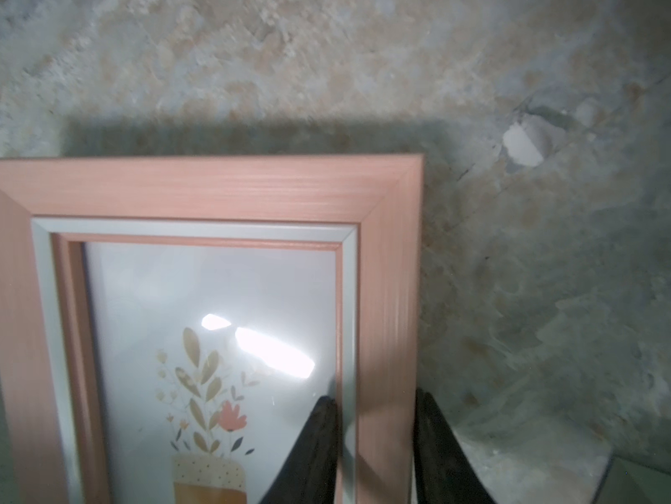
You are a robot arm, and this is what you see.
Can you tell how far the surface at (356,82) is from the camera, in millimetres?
Estimated at 86 millimetres.
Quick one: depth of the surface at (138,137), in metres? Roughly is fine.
Roughly 0.11 metres.
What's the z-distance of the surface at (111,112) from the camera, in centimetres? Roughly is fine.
It's about 11 centimetres away.
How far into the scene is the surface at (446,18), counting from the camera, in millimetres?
About 77 millimetres from the camera.
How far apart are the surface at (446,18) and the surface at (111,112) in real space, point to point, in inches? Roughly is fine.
Best guess: 5 inches.
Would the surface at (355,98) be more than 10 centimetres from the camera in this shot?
nope
